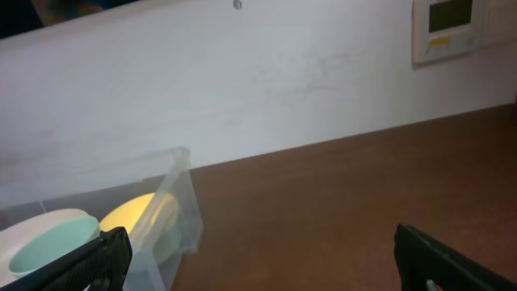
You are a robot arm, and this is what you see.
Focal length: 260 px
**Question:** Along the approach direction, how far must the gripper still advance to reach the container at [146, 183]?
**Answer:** 29.1cm

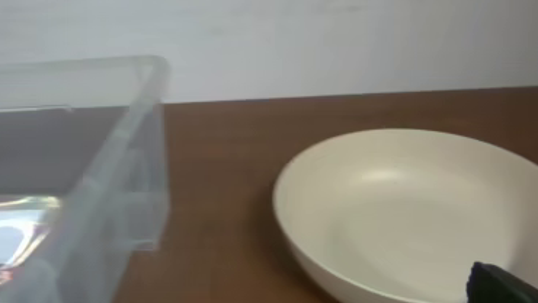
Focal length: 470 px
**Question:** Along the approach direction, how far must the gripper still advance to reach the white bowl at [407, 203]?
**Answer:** 26.5cm

